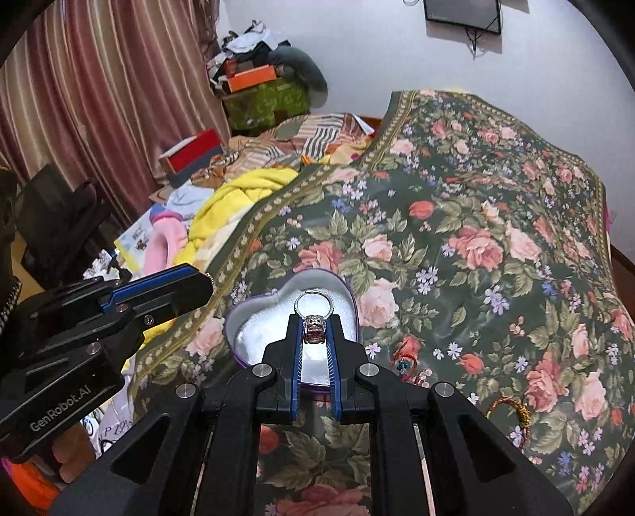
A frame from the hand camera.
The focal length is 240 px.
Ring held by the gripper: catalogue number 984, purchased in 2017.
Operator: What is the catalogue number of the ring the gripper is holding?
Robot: Catalogue number 984.
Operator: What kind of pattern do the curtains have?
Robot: The curtains have vertical stripes.
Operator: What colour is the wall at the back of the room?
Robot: The wall is a pale white or light grey.
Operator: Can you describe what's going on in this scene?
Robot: A black gripper is holding a ring above an open heart-shaped container on a bed. The bed has a dark green floral cover, and clothes, boxes and other belongings are piled around it. Striped curtains hang on the left, and a dark screen or panel is mounted on the wall.
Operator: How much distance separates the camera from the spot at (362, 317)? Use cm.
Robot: I'd estimate 20.3cm.
